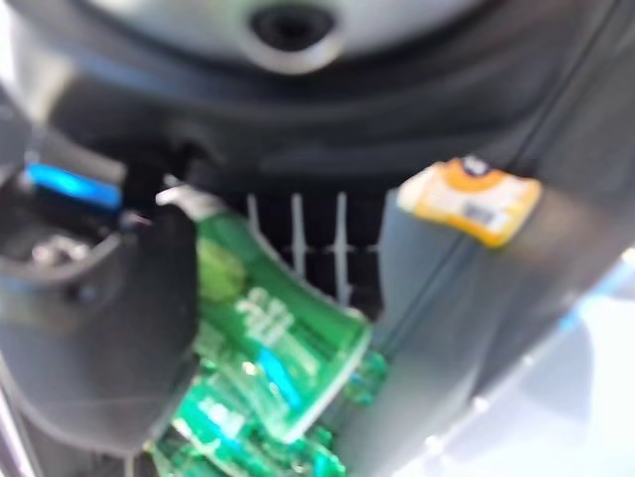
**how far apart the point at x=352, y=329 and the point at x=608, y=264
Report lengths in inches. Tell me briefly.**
Approximately 4.5 inches.

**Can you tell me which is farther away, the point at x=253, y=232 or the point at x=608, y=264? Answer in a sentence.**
The point at x=608, y=264 is the more distant one.

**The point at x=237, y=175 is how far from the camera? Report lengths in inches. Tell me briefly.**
Close to 2.7 inches.

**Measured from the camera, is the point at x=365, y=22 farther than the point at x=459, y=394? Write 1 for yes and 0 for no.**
0

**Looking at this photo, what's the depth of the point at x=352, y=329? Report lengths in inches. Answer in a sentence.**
It's roughly 3.4 inches from the lens.

